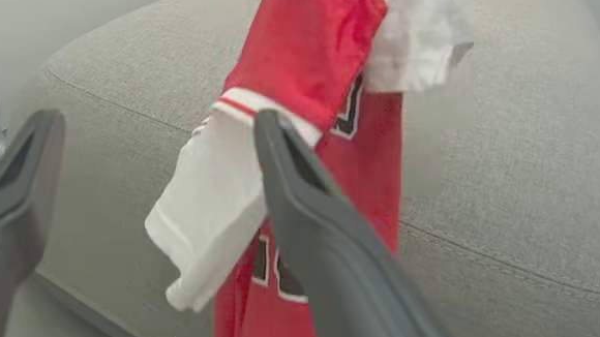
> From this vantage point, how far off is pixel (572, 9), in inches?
Pixel (572, 9) lies at roughly 32 inches from the camera.
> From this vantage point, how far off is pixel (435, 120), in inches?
Pixel (435, 120) lies at roughly 16 inches from the camera.
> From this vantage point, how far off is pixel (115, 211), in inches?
Pixel (115, 211) lies at roughly 16 inches from the camera.
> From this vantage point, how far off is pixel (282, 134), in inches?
Pixel (282, 134) lies at roughly 4 inches from the camera.
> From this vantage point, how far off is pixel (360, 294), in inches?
Pixel (360, 294) lies at roughly 3 inches from the camera.
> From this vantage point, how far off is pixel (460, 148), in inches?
Pixel (460, 148) lies at roughly 16 inches from the camera.
